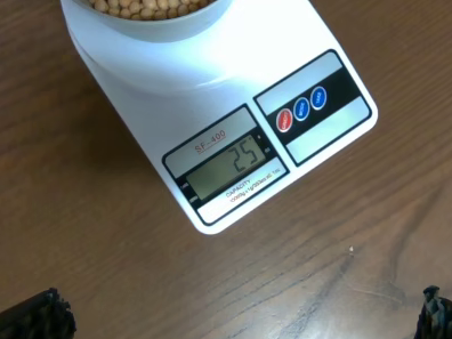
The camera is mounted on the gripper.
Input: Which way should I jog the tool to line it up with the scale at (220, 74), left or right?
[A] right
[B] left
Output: B
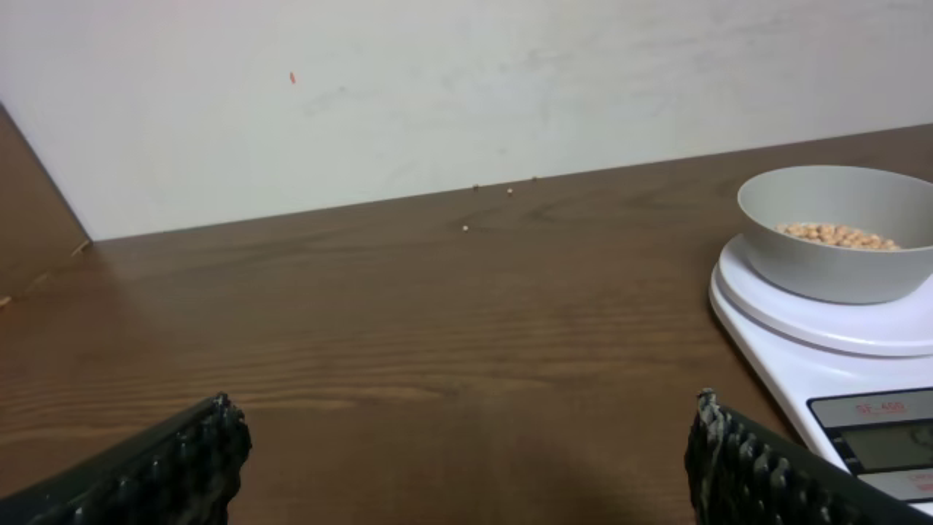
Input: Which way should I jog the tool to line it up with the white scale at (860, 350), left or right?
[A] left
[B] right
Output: B
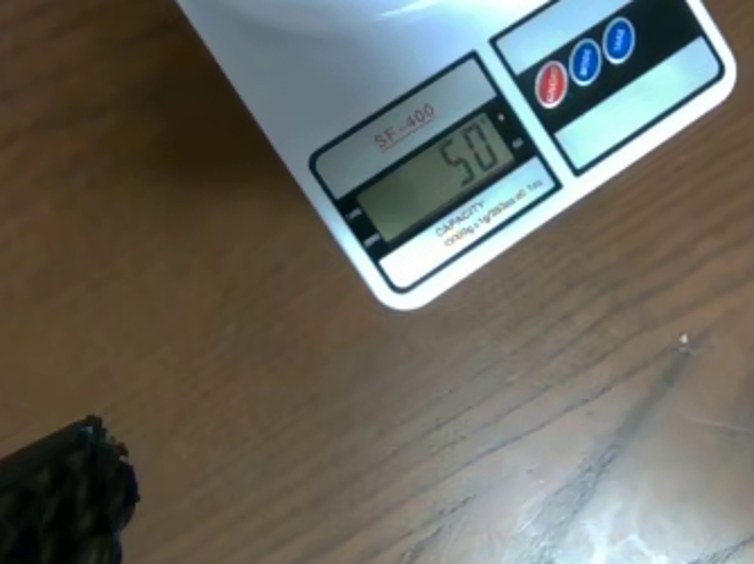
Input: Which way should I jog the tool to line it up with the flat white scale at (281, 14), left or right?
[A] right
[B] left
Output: B
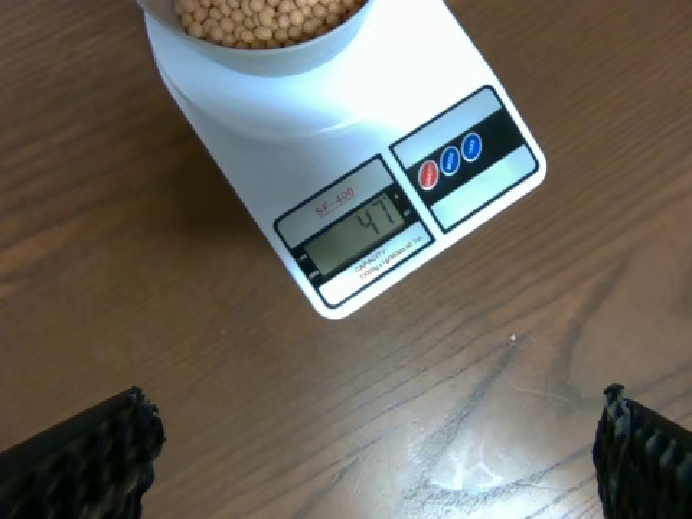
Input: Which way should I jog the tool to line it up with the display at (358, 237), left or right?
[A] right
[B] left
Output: B
